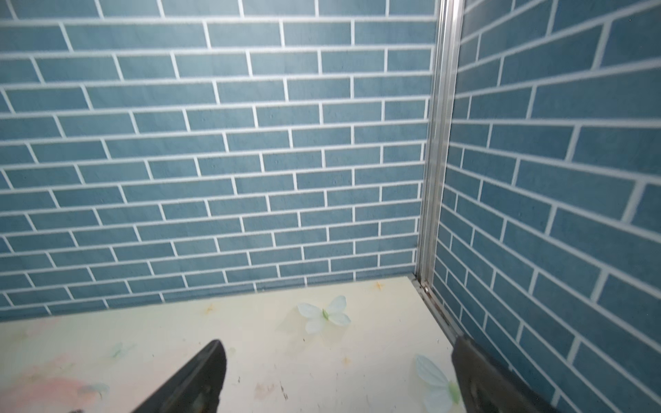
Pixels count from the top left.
How far does the camera sit from the spot at (233, 167)?
Answer:
47.3 cm
Which of the spot at (310, 195) and the spot at (367, 350) is the camera farther from?
Answer:
the spot at (310, 195)
Tell me if the spot at (117, 169) is farther away than the spot at (164, 289).
Answer:
no
between the spot at (596, 255) and the spot at (342, 354) which is further from camera
Answer:
the spot at (342, 354)
Now find how far the spot at (342, 354) is from the spot at (367, 350).
Answer:
4.3 cm
